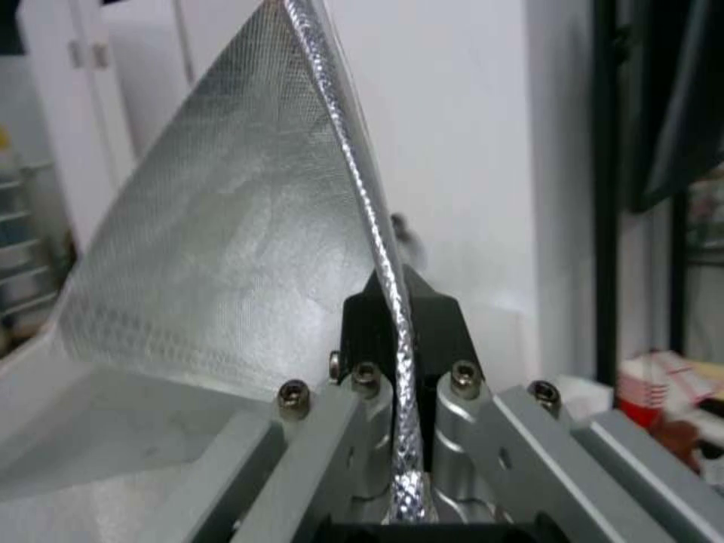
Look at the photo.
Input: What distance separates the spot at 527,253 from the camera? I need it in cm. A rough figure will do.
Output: around 81 cm
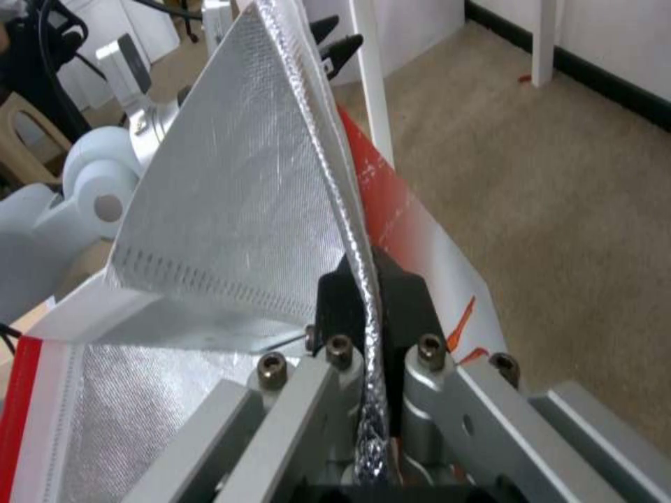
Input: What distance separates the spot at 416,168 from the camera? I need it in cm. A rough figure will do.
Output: around 102 cm
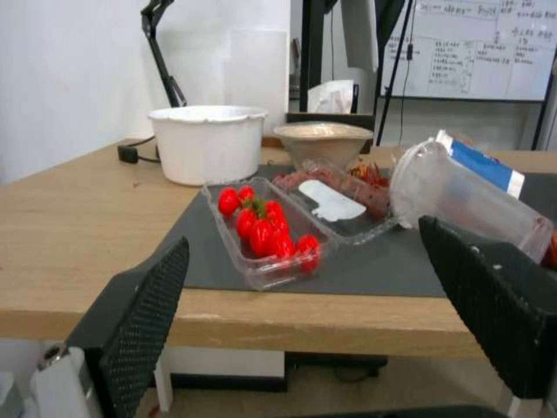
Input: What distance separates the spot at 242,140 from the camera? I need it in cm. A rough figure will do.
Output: around 48 cm
